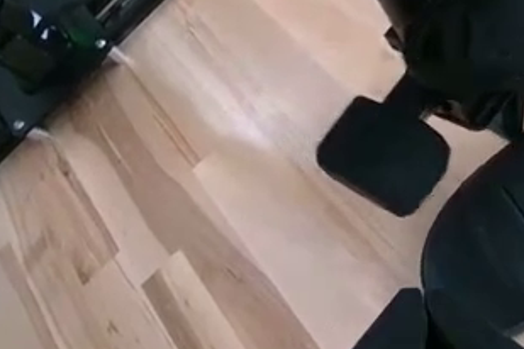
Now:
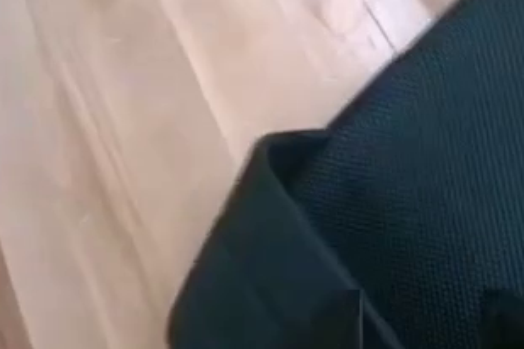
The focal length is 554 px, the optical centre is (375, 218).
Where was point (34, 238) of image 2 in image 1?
[325, 298]
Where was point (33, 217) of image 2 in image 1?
[320, 285]
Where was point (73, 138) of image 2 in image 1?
[345, 229]
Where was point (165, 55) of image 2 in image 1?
hidden
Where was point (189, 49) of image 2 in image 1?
hidden
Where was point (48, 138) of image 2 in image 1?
[323, 233]
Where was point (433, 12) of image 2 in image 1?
out of view
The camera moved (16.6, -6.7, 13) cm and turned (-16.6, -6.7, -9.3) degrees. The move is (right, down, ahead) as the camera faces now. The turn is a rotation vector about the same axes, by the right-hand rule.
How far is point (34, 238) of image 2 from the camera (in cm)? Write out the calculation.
Same point in image 1: (325, 298)
Lens distortion: small
Corrected for the turn = (325, 298) rotated by (16.6, 6.7, 9.3) degrees = (391, 133)
Shift in x = 391 - 34 = 357 px
Pixels from centre = 391 - 375 = 16 px
Depth = (focal length * move right - pixels from centre * move ahead) / shift = (554 * 16.6 - 16 * 13) / 357 = (9196.4 - 208) / 357 = 8988.4 / 357 = 25.2 cm
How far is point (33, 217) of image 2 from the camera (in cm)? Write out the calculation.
Same point in image 1: (320, 285)
Lens distortion: small
Corrected for the turn = (320, 285) rotated by (16.6, 6.7, 9.3) degrees = (388, 119)
Shift in x = 388 - 33 = 355 px
Pixels from centre = 388 - 375 = 13 px
Depth = (focal length * move right - pixels from centre * move ahead) / shift = (554 * 16.6 - 13 * 13) / 355 = (9196.4 - 169) / 355 = 9027.4 / 355 = 25.4 cm
